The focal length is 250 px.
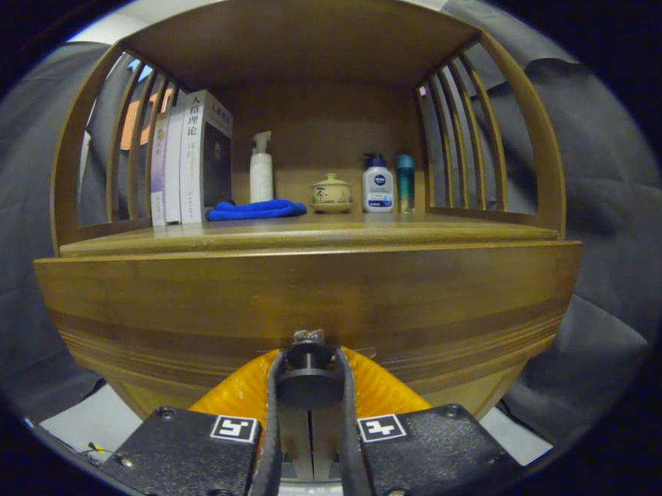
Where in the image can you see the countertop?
(429, 226)

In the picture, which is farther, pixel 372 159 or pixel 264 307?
pixel 372 159

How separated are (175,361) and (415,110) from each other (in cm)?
65.3

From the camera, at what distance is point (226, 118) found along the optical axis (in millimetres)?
397

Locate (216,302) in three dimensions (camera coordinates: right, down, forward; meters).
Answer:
(-0.072, 0.040, 0.139)

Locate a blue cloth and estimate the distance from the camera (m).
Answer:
(255, 209), 0.354 m

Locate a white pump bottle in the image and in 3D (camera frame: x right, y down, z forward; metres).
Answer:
(261, 169), at (-0.130, -0.171, 0.428)

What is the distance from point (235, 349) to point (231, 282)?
58mm

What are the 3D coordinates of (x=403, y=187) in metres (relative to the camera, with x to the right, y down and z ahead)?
(0.153, -0.147, 0.487)

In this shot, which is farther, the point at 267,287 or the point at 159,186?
the point at 159,186

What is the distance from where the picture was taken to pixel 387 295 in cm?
14.9

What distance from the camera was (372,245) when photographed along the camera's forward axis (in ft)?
0.49

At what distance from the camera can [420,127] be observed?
0.46 m

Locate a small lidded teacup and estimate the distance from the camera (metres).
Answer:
[331, 192], 0.418 metres

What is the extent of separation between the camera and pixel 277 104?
17.21 inches

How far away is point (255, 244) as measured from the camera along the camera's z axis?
143 mm

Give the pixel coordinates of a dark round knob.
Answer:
(308, 374)

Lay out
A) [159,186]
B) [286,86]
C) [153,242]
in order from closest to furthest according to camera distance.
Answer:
1. [153,242]
2. [159,186]
3. [286,86]

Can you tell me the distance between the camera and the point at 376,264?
14.5 centimetres

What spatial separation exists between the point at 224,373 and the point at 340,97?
0.59 m

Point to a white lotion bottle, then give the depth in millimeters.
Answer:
[377, 183], 460 millimeters

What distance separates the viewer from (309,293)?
144 millimetres

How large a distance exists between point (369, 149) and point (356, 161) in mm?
44
